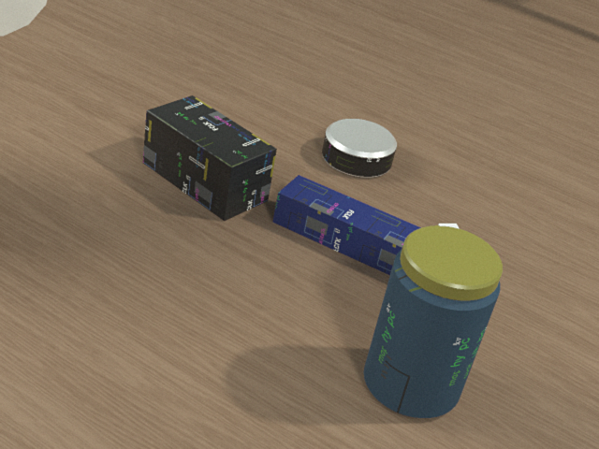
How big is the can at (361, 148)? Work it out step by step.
Actual size ~ 8.3 cm
Edge pixels: (323, 139), (393, 157)
Size in the image = sqrt((393 - 323)**2 + (157 - 139)**2) = 72 px
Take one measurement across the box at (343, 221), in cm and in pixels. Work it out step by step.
Actual size ~ 5.5 cm
Edge pixels: (332, 248), (354, 199)
Size in the image = sqrt((354 - 332)**2 + (248 - 199)**2) = 54 px
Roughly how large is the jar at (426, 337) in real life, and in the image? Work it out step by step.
Actual size ~ 16.0 cm
Edge pixels: (401, 413), (462, 230)
Size in the image = sqrt((462 - 401)**2 + (413 - 230)**2) = 193 px
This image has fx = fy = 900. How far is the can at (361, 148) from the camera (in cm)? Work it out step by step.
Depth = focal length * actual size / size in the image = 900 * 8.3 / 72 = 103.8 cm
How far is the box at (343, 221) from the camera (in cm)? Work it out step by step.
Depth = focal length * actual size / size in the image = 900 * 5.5 / 54 = 91.7 cm
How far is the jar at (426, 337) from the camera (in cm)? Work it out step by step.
Depth = focal length * actual size / size in the image = 900 * 16.0 / 193 = 74.6 cm
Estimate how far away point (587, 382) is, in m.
0.82
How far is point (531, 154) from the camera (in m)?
1.15
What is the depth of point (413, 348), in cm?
70.3
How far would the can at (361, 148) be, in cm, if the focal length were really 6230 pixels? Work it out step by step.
Depth = focal length * actual size / size in the image = 6230 * 8.3 / 72 = 718.2 cm
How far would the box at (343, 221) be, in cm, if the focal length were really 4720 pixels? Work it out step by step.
Depth = focal length * actual size / size in the image = 4720 * 5.5 / 54 = 480.7 cm
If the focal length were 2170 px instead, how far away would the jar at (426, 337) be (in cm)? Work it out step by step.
Depth = focal length * actual size / size in the image = 2170 * 16.0 / 193 = 179.9 cm
